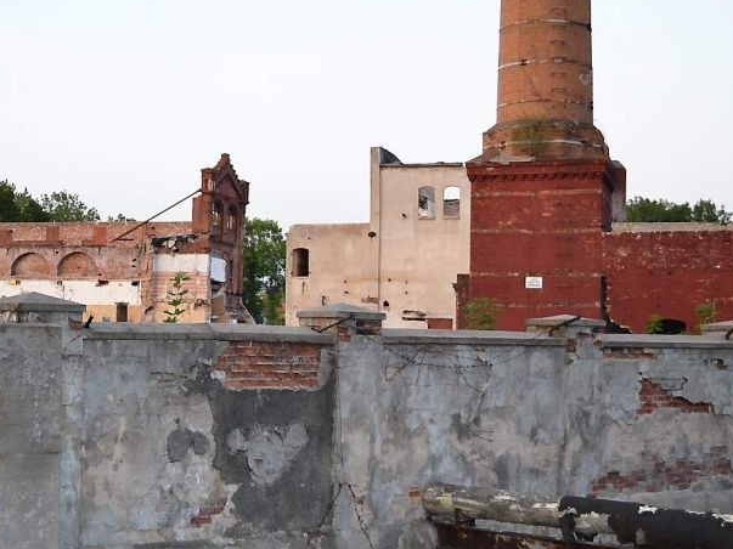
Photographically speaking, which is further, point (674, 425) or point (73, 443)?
point (674, 425)

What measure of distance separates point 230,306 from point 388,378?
3257 centimetres

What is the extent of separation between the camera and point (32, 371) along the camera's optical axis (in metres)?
7.43

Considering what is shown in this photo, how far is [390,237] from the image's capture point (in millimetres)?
38458

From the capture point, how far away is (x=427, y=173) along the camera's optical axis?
38395 mm

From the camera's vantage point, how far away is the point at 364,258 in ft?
128

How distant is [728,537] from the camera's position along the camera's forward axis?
7148 millimetres

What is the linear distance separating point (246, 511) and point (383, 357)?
1.84 meters

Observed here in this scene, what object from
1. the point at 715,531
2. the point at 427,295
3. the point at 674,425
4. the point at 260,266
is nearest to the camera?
the point at 715,531

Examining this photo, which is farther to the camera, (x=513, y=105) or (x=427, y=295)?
(x=427, y=295)

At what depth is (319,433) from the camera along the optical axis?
29.1ft

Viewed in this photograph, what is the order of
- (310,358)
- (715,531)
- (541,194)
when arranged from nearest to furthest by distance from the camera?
1. (715,531)
2. (310,358)
3. (541,194)

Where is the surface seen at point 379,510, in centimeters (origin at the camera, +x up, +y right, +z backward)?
(-210, 12, -912)

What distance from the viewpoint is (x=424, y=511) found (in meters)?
9.35

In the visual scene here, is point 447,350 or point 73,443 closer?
point 73,443

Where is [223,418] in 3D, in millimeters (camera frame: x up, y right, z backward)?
(-1172, -1168, -8303)

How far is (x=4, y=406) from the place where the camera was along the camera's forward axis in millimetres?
7305

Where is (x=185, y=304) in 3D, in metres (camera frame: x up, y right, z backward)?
(-1.13, -6.86, -38.51)

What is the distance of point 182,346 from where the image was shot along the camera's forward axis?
8138mm

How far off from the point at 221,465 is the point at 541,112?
57.7 ft

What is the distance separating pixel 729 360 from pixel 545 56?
13.9 metres

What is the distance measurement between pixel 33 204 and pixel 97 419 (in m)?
53.1

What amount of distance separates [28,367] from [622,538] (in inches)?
180
